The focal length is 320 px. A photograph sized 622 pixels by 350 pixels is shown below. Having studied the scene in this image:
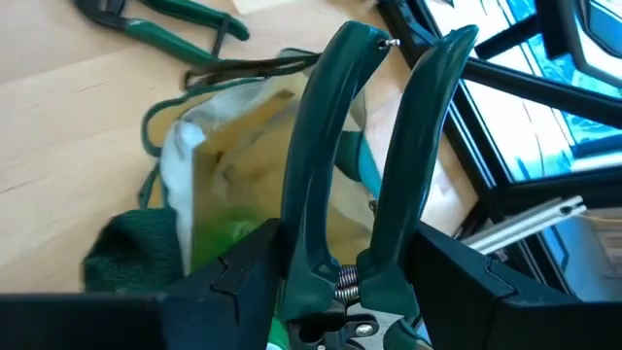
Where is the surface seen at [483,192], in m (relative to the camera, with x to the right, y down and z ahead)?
(0.232, 0.019, 0.428)

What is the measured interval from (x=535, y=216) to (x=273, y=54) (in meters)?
0.345

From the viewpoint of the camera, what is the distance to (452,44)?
0.254 ft

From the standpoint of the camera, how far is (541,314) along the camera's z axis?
47 millimetres

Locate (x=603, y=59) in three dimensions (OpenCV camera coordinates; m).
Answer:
(0.596, -0.244, 0.642)

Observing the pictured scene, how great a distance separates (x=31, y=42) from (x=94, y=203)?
111mm

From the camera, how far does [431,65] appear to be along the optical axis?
0.252 feet

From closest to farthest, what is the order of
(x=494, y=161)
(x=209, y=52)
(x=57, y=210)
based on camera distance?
(x=57, y=210) < (x=209, y=52) < (x=494, y=161)

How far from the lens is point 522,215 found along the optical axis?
0.374m

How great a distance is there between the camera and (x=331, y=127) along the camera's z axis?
0.080 m

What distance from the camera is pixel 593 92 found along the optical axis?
0.299m

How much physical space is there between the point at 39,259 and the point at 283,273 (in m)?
0.179

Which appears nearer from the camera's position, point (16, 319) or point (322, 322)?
point (16, 319)

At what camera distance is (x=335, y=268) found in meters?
0.094

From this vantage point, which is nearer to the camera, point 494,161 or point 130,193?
point 130,193

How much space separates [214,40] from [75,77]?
0.108m

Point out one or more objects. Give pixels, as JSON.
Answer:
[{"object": "gardening bag", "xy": [209, 165]}]

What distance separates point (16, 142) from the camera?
0.614ft
